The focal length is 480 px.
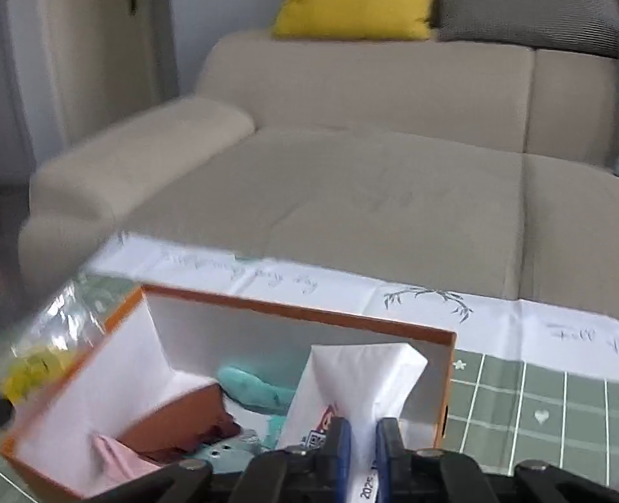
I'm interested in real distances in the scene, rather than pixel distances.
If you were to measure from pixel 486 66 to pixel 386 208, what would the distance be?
0.566 meters

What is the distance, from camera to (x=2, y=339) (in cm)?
54.9

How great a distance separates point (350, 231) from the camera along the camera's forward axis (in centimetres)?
70.9

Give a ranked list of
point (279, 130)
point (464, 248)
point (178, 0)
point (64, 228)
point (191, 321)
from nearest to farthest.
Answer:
point (191, 321) < point (464, 248) < point (64, 228) < point (279, 130) < point (178, 0)

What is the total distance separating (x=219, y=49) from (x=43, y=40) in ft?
4.361

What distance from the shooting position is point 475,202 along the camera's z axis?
77.0 cm

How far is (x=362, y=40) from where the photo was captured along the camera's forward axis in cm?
116.5

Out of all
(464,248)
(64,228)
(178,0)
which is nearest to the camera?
(464,248)

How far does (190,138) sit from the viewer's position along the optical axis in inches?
43.94

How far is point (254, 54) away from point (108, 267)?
839 mm

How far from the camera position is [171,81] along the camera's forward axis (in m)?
2.785

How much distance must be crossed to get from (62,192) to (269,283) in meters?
0.577

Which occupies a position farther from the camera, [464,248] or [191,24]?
[191,24]

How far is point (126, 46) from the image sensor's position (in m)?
2.558

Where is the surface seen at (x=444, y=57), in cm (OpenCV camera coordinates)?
(31.4, -48.7, 108.6)

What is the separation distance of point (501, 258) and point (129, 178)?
73.1 centimetres

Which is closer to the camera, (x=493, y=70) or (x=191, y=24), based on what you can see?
(x=493, y=70)

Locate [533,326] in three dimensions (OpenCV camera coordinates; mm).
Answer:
(251, 81, 496)

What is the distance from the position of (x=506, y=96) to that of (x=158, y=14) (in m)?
2.362

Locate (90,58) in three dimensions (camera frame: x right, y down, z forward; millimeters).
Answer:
(-1224, -1094, 2330)

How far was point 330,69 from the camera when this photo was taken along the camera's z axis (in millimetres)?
1196

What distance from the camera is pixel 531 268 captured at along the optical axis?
615mm

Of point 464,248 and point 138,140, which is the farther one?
point 138,140
